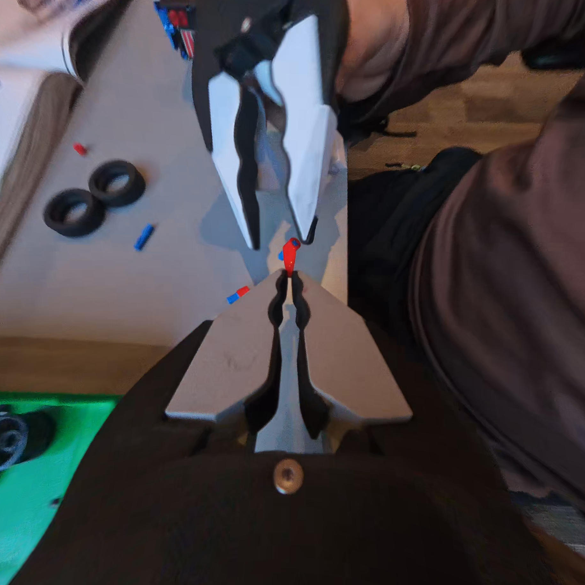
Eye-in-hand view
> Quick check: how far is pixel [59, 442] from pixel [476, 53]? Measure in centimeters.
44.4
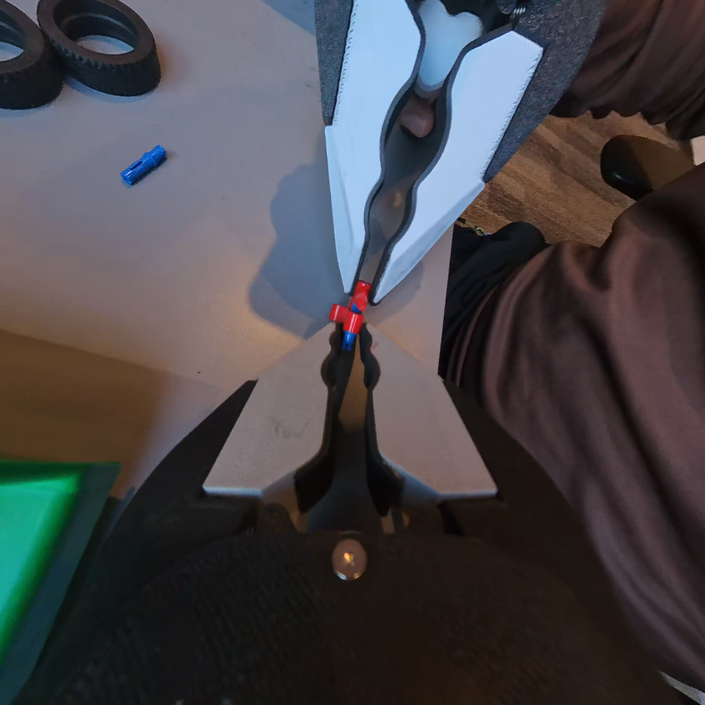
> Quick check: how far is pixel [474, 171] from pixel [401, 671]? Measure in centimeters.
13.8
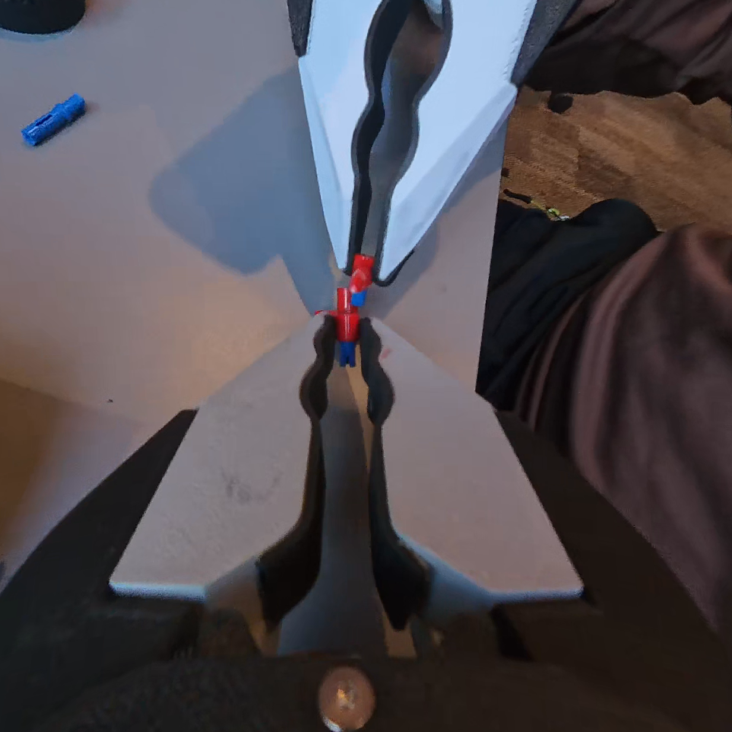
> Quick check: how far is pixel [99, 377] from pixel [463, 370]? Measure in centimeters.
12.7
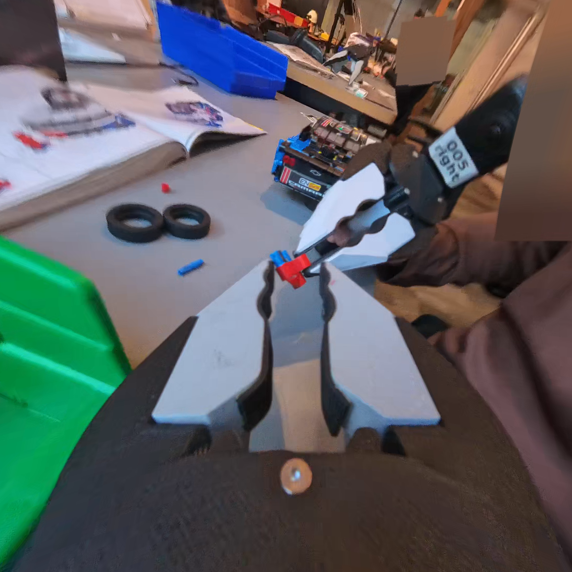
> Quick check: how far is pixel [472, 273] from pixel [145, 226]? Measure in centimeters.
39.6
